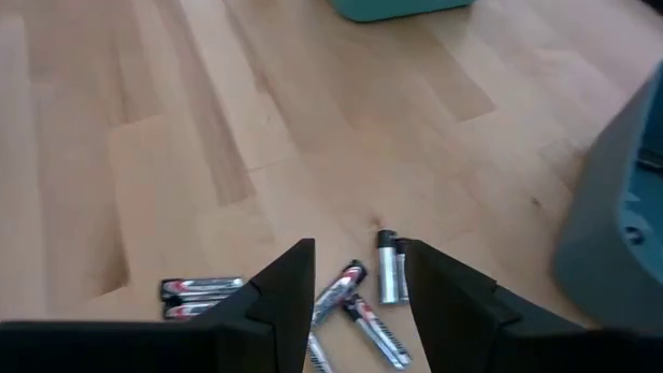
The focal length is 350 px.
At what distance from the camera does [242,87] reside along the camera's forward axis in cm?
31.2

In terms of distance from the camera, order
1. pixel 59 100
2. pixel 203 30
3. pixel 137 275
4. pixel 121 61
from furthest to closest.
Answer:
pixel 203 30 → pixel 121 61 → pixel 59 100 → pixel 137 275

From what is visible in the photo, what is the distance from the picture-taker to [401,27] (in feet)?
1.234

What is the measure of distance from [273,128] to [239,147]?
0.033m

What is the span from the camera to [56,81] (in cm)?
29.7

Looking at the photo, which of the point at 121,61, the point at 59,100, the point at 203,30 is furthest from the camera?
the point at 203,30

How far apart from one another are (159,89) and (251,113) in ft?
0.278

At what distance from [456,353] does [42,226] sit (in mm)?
274

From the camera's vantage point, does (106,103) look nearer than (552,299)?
No

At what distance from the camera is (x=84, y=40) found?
32.4cm

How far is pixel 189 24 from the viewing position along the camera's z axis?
349mm

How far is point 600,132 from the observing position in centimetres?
30.2

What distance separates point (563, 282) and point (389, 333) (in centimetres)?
12.6

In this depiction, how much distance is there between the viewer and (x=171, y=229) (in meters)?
0.241

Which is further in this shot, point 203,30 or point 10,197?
point 203,30

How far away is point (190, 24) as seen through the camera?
0.349 metres

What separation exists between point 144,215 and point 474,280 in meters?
0.233

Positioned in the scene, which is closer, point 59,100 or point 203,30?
point 59,100

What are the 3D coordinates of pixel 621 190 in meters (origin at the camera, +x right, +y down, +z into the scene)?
(0.159, 0.002, 0.191)

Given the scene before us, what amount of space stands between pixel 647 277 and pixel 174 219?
0.905 ft

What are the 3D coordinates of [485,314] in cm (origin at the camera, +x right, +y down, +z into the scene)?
(2.8, 2.3, 6.4)

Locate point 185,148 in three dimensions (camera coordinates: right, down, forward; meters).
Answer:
(-0.115, -0.030, 0.274)

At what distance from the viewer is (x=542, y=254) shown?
0.256 meters
